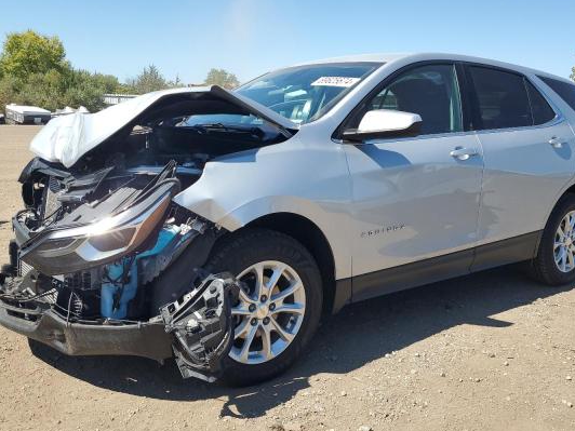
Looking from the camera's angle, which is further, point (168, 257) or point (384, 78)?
point (384, 78)

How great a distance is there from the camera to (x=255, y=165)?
10.5ft

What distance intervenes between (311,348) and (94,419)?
141cm

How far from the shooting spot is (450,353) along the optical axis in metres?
3.73

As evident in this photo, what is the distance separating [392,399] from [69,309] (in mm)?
1802

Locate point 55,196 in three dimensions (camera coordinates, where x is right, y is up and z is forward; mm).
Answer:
(-1441, 121, 3618)

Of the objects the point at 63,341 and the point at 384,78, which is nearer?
the point at 63,341

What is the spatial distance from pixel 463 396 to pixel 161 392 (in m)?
1.70

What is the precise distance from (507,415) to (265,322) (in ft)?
4.61

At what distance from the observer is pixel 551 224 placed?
4866 millimetres

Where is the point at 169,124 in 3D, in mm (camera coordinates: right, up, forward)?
(-807, 621, 3939)

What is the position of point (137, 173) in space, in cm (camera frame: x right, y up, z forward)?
(-85, 24, 329)

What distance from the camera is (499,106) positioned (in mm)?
4525

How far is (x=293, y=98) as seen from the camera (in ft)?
13.4

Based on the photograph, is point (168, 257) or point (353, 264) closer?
point (168, 257)

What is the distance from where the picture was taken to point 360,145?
141 inches

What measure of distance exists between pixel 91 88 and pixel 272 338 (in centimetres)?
5416

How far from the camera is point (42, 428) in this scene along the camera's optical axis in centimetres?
288

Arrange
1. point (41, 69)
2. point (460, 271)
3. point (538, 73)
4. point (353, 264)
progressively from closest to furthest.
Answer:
point (353, 264) → point (460, 271) → point (538, 73) → point (41, 69)

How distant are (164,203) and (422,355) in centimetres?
195

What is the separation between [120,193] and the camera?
3110 mm

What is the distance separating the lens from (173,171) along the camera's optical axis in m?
3.07

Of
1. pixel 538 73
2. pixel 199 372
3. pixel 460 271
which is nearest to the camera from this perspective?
pixel 199 372
